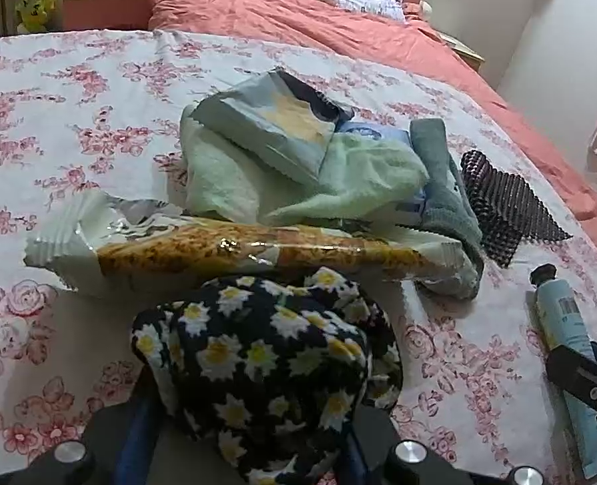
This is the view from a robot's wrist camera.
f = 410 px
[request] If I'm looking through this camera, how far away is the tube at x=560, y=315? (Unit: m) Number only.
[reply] 0.18
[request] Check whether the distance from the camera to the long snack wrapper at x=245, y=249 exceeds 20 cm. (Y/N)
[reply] N
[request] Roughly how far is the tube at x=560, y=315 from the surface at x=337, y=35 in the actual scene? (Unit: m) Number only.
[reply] 1.55
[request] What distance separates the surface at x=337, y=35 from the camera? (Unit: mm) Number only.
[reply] 1472
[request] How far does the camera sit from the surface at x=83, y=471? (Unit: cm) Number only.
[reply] 6
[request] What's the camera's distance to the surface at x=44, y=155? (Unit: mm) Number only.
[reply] 178
